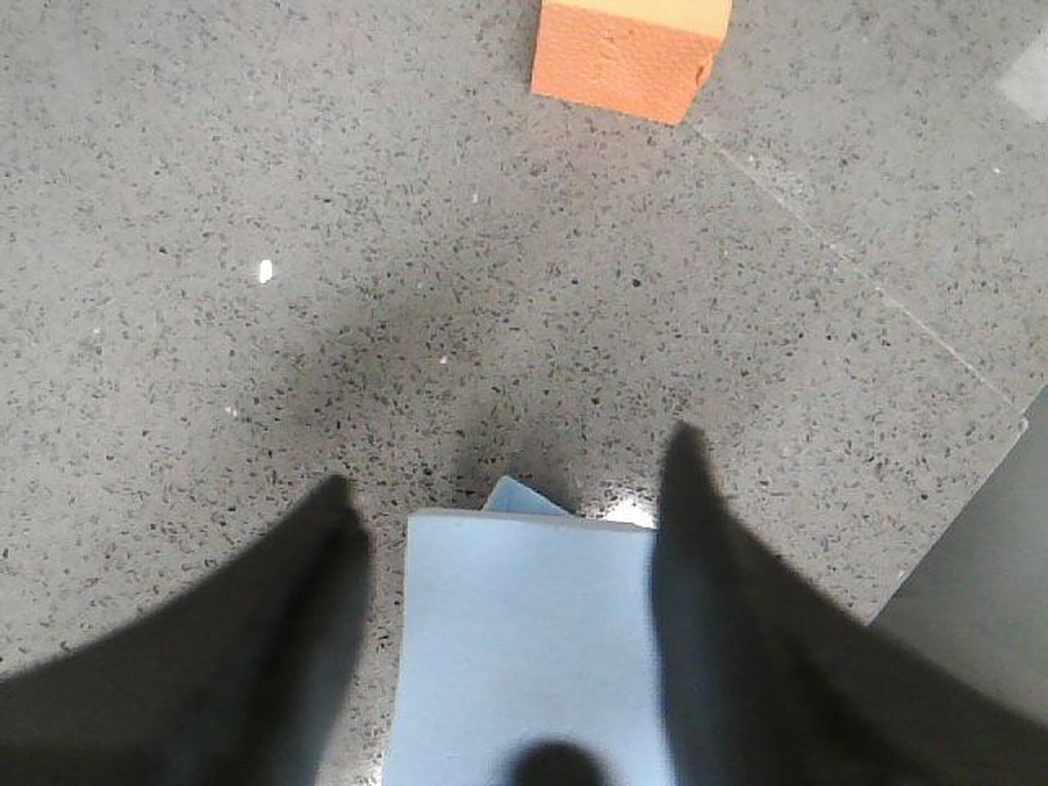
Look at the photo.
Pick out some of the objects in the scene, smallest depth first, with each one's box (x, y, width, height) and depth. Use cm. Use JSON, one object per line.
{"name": "blue block", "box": [483, 477, 87, 39], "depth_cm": 22.9}
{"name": "orange block", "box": [532, 0, 200, 124], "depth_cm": 27.4}

